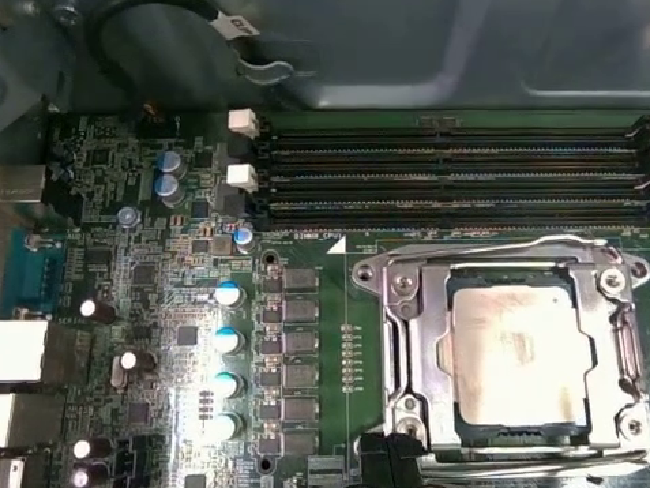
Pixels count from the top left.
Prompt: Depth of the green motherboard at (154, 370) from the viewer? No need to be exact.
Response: Somewhere near 0.18 meters.

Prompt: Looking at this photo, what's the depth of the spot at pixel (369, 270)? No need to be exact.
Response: 0.18 meters or so.

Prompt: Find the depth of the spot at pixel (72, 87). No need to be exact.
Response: 0.19 meters.

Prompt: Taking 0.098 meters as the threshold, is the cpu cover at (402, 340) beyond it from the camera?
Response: Yes.

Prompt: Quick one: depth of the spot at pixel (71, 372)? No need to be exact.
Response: Roughly 0.17 meters from the viewpoint.

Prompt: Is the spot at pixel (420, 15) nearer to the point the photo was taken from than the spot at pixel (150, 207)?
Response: Yes.

